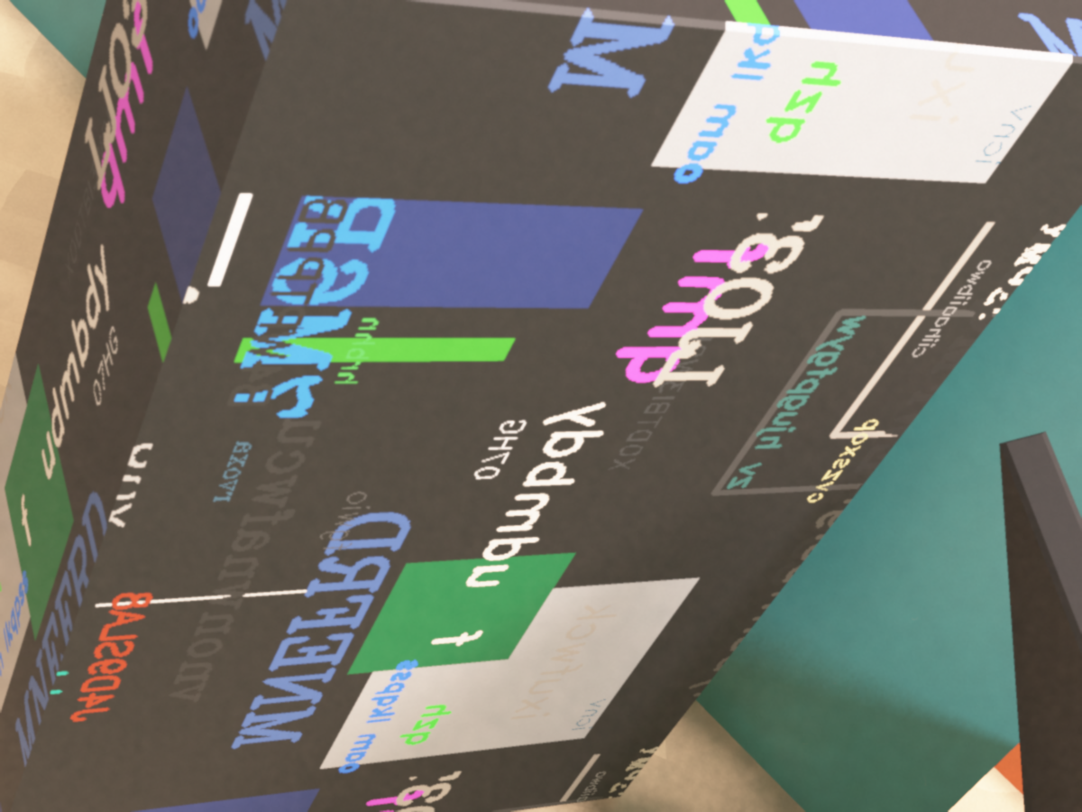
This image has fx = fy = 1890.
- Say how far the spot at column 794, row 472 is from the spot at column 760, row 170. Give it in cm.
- I'd say 8.9 cm.
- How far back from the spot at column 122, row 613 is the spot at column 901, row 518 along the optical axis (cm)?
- It's 9.7 cm farther away.
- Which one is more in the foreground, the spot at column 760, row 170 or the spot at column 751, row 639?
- Closer: the spot at column 760, row 170
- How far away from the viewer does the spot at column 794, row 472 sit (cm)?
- Its depth is about 35.5 cm.
